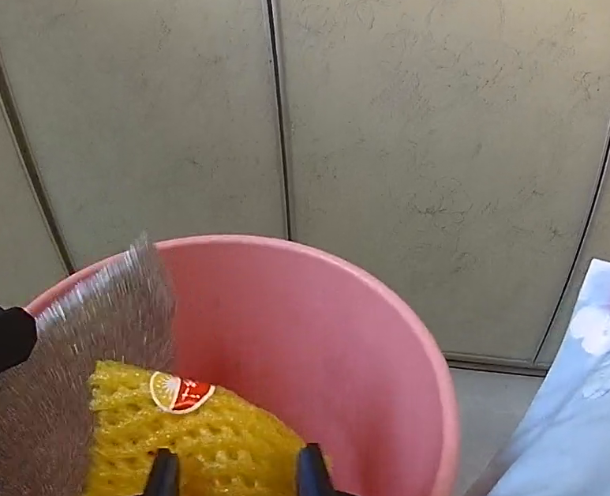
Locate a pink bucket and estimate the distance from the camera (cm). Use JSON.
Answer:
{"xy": [442, 415], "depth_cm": 17.2}

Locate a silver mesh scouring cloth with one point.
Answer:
[77,392]

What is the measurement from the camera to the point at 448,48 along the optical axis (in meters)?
0.47

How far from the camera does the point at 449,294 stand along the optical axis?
2.187 ft

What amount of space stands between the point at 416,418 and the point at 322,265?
9.2cm

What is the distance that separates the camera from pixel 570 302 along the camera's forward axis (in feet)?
2.08

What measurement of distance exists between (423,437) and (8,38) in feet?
2.11

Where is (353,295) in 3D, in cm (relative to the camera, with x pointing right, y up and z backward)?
(2.4, -2.3, -24.3)

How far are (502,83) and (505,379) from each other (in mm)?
476

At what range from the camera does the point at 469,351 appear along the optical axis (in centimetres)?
72.4

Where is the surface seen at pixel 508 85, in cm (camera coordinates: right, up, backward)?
(22.5, 18.4, -48.4)

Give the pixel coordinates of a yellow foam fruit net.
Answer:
[227,447]

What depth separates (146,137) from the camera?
1.929 ft

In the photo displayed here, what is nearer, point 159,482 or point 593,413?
point 159,482

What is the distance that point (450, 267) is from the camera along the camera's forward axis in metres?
0.64

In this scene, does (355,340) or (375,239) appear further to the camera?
(375,239)

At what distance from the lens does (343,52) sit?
0.50 metres

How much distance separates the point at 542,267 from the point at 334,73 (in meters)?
0.37

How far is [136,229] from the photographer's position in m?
0.68

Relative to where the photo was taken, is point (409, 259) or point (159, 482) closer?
point (159, 482)
